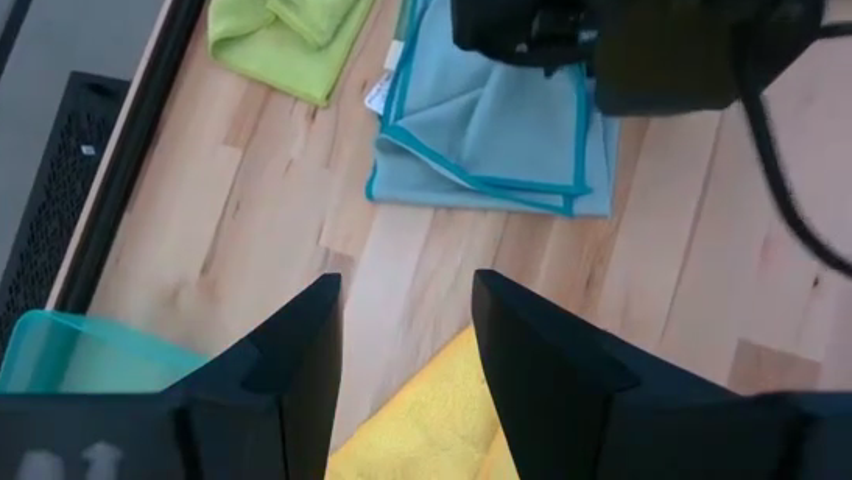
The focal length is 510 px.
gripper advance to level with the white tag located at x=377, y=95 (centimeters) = 31.8
